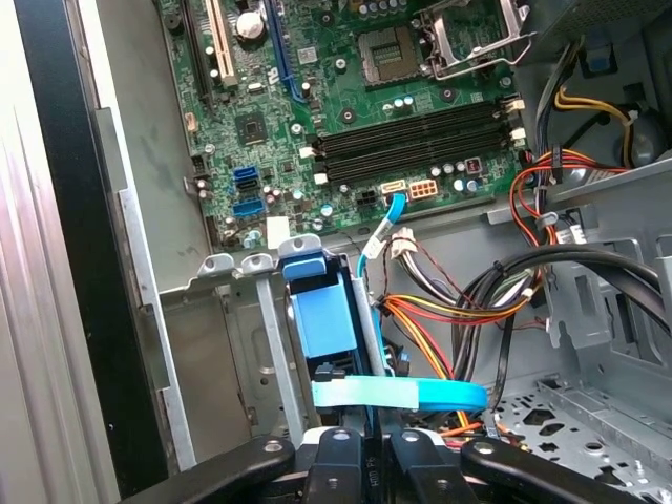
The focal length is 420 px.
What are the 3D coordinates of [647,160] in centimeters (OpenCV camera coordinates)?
(23.0, -7.2, 30.3)

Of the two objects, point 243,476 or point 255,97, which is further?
point 255,97

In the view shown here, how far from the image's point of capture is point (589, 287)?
0.856ft

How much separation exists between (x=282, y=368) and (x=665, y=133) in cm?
32.8

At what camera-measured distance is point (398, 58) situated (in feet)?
1.012

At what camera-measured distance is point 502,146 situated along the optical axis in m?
0.301

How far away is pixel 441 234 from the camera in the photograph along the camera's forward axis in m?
0.320

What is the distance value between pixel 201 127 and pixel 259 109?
4.6 cm

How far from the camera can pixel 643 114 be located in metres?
0.307

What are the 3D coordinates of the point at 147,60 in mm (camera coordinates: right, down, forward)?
(-125, -131, 273)

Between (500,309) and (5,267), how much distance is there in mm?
375

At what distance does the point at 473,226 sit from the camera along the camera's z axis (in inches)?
12.56

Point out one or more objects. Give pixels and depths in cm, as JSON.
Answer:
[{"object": "motherboard", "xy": [347, 117], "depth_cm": 30.8}, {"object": "disk", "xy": [324, 316], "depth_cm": 16.5}]

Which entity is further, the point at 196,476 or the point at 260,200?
the point at 260,200

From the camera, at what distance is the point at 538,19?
0.274m

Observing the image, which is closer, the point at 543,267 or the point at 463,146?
the point at 543,267

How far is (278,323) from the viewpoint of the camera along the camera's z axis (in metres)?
0.174

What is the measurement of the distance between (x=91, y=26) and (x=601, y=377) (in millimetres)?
346
